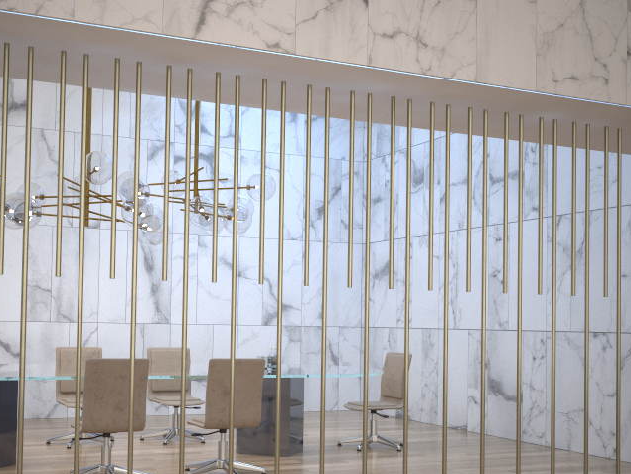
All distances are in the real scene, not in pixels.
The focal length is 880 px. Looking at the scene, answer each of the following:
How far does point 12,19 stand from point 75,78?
856 millimetres

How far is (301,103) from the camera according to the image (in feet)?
16.2

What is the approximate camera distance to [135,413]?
6.73 metres

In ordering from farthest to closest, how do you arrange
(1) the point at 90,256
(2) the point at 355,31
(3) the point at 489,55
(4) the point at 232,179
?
(4) the point at 232,179
(1) the point at 90,256
(3) the point at 489,55
(2) the point at 355,31

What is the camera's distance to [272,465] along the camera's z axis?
7.83 m

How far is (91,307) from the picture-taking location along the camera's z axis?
11.4m

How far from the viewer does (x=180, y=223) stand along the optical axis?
12.1 metres

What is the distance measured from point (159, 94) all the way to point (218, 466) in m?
3.64

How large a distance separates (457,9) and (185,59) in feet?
4.54

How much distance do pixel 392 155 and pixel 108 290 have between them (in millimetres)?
7760

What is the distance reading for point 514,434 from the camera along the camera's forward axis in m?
10.1

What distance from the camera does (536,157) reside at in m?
10.1

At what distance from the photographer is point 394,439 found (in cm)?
932

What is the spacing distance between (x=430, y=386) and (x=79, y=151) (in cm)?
555

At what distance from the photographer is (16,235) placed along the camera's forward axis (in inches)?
436

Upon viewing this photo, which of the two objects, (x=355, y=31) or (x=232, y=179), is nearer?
(x=355, y=31)

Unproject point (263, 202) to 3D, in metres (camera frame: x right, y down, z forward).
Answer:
(-0.25, -0.16, 4.21)

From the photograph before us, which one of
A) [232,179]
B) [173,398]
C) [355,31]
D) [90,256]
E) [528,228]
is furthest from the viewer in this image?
[232,179]

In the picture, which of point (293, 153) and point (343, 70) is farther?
point (293, 153)

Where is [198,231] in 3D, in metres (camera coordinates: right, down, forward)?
(-1.63, -0.08, 12.22)

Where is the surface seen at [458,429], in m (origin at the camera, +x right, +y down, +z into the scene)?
(1.78, 2.40, 10.97)

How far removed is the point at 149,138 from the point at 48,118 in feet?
4.50

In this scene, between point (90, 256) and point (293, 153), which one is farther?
point (293, 153)
